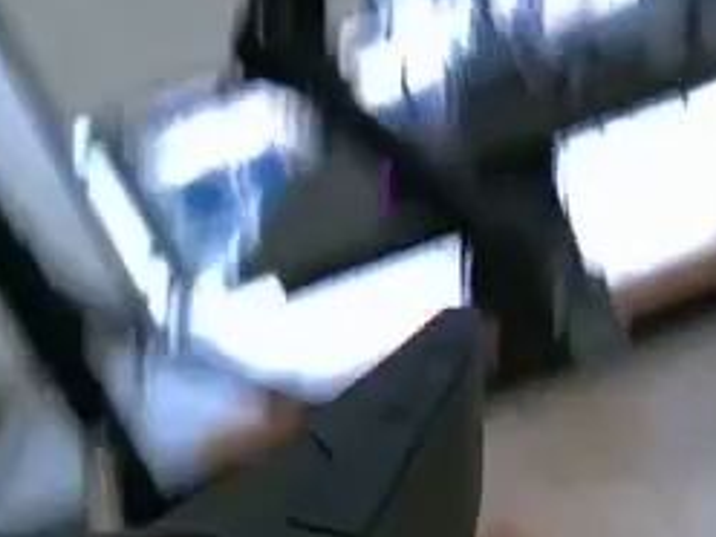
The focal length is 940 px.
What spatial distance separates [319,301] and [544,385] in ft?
1.347

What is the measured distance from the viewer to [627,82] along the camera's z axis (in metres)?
1.041

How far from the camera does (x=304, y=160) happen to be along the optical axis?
159.9 cm

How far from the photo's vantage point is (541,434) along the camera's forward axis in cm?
74.4

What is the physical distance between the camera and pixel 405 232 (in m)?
1.132

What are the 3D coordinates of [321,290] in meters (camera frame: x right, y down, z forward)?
(-0.037, 0.024, 1.156)

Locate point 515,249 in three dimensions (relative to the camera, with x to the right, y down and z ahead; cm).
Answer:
(13.0, -1.5, 75.9)

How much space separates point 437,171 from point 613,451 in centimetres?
26.3

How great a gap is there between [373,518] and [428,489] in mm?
14

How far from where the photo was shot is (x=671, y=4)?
120.7 centimetres

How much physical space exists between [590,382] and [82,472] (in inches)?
16.54

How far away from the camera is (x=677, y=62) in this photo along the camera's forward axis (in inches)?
40.65

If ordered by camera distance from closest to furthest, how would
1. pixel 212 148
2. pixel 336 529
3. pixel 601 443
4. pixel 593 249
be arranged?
1. pixel 336 529
2. pixel 601 443
3. pixel 593 249
4. pixel 212 148

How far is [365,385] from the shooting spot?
0.281 feet

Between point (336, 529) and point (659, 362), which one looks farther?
point (659, 362)

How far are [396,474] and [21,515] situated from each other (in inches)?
38.70

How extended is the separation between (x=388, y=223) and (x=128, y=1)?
97.27 inches

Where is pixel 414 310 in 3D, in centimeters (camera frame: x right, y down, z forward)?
(6.6, 4.5, 104.9)

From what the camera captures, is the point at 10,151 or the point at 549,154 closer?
the point at 549,154

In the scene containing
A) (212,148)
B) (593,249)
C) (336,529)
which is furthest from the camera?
(212,148)

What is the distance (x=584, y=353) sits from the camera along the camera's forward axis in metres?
0.807

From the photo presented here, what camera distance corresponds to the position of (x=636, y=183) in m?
1.071

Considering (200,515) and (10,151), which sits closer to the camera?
(200,515)
